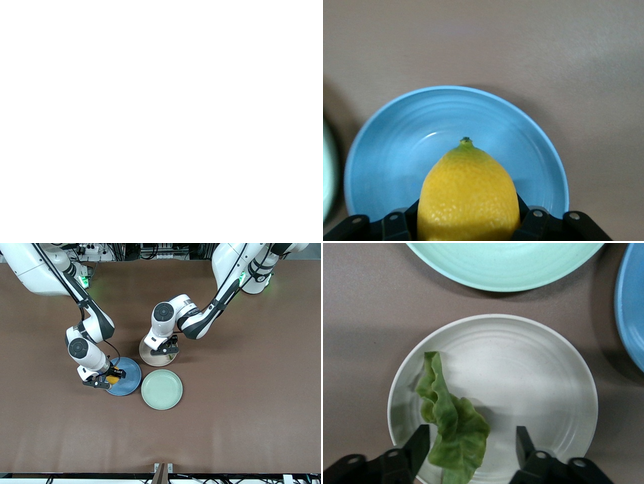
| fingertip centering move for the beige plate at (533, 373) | Right by 58 millimeters, up by 52 millimeters. |
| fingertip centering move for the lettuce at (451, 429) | Left by 17 millimeters, up by 13 millimeters. |
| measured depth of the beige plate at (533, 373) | 191 millimeters. |
